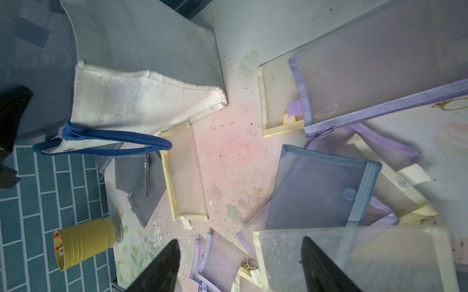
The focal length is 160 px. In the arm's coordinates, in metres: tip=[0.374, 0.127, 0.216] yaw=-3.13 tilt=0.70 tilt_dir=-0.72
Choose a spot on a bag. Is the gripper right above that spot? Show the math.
Bag: pixel (319, 198)
Spot straight below the gripper: (300, 186)
Offset right in the picture: about 0.025 m
Offset up in the picture: about -0.013 m
Picture right, in the arm's axes = (cos(yaw), sin(yaw)) = (cos(-3.13), sin(-3.13)) = (-1.000, -0.012)
Picture up, in the arm's axes = (-sin(yaw), cos(yaw)) = (0.012, -1.000)
Move = offset right * picture right + offset up * picture up = 0.025 * (-1.000, -0.012) + (-0.013) * (0.012, -1.000) = (-0.025, 0.013) m
Target = tip + move = (0.374, 0.127) + (-0.025, 0.013) = (0.349, 0.140) m
Length of the move = sqrt((-0.025)^2 + 0.013^2) = 0.028 m
Lined up (within 0.02 m)? 0.028 >= 0.02, so no
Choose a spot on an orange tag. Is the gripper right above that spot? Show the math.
Orange tag: pixel (288, 120)
Spot straight below the gripper: (300, 186)
Offset right in the picture: about -0.025 m
Offset up in the picture: about 0.096 m
Picture right, in the arm's axes = (cos(yaw), sin(yaw)) = (cos(-3.13), sin(-3.13)) = (-1.000, -0.012)
Picture up, in the arm's axes = (-sin(yaw), cos(yaw)) = (0.012, -1.000)
Move = offset right * picture right + offset up * picture up = -0.025 * (-1.000, -0.012) + 0.096 * (0.012, -1.000) = (0.026, -0.096) m
Target = tip + move = (0.374, 0.127) + (0.026, -0.096) = (0.400, 0.031) m
Length of the move = sqrt(0.026^2 + (-0.096)^2) = 0.099 m
Lined up (within 0.02 m)? 0.099 >= 0.02, so no
